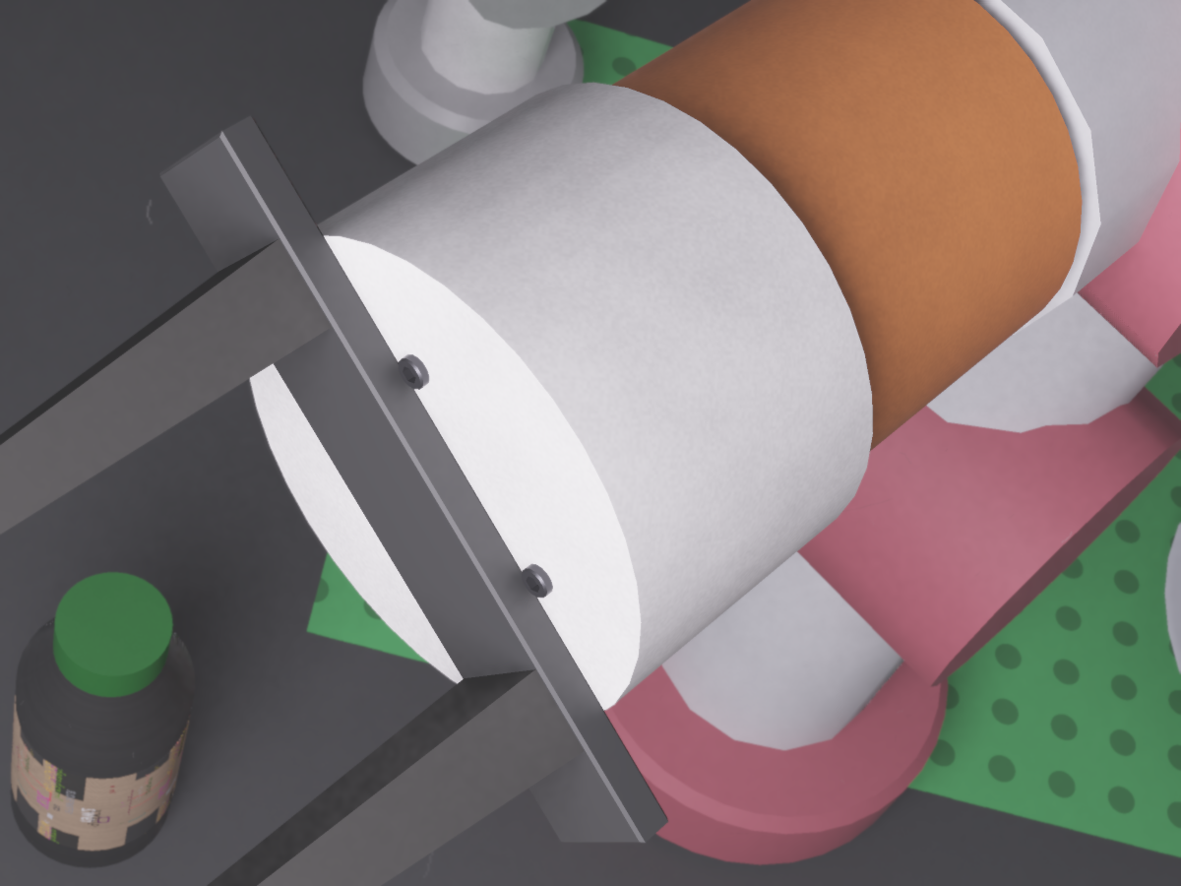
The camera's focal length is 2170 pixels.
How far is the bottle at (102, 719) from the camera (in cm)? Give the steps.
Actual size: about 4.6 cm
Endpoints: (13, 714), (187, 725)
Size in the image = sqrt((187 - 13)^2 + (725 - 714)^2) = 174 px
Distance = focal length * actual size / size in the image = 2170 * 4.6 / 174 = 57.4 cm
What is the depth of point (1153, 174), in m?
0.36
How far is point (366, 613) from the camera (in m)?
0.71
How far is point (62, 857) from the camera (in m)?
0.64
